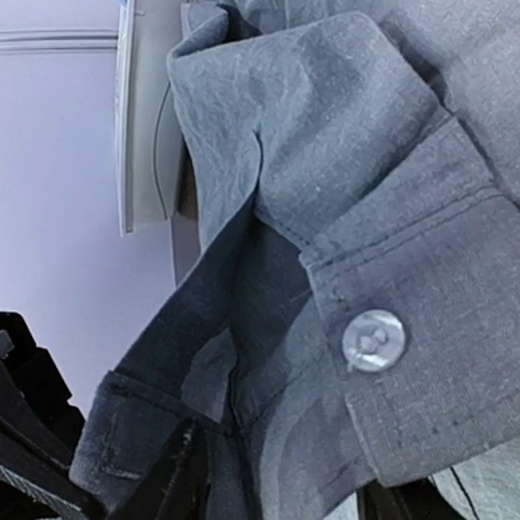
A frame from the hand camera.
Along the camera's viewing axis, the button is 8.3 cm out.
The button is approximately 1.3 cm in width.
